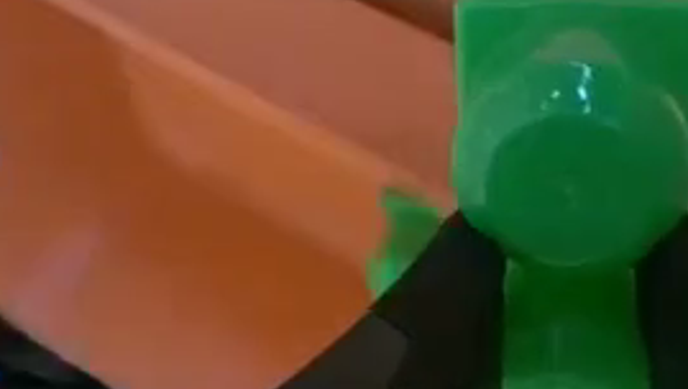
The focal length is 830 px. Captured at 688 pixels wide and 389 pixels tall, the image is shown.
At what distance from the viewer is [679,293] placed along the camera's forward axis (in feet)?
0.26

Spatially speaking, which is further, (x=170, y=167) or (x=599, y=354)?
(x=170, y=167)

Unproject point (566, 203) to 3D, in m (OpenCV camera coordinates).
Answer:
(0.023, 0.001, 0.084)

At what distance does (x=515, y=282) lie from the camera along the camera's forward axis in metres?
0.08

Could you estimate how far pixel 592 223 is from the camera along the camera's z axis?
3.32 inches

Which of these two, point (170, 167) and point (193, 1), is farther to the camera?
point (170, 167)

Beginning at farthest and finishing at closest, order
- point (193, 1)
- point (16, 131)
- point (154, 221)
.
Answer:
point (154, 221), point (16, 131), point (193, 1)

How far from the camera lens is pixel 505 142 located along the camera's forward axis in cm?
8.2

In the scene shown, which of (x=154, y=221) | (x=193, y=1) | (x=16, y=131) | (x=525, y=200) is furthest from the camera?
(x=154, y=221)

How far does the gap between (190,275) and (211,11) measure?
0.393ft

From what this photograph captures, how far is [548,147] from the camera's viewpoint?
0.08 meters

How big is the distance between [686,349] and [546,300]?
1.9 centimetres

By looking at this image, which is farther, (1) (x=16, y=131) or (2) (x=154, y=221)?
(2) (x=154, y=221)

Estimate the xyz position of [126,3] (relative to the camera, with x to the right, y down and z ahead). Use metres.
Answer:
(-0.047, -0.042, 0.190)

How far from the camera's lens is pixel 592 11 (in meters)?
0.09

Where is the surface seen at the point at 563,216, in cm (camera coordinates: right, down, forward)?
(2.3, 0.2, 8.5)

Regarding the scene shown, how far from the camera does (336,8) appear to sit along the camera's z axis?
20.0 cm

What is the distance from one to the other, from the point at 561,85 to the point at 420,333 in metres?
0.03

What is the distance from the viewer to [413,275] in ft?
0.27

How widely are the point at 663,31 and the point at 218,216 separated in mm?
228

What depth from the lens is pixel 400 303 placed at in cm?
7.7

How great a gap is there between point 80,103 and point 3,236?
46 mm

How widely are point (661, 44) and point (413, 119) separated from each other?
0.273ft
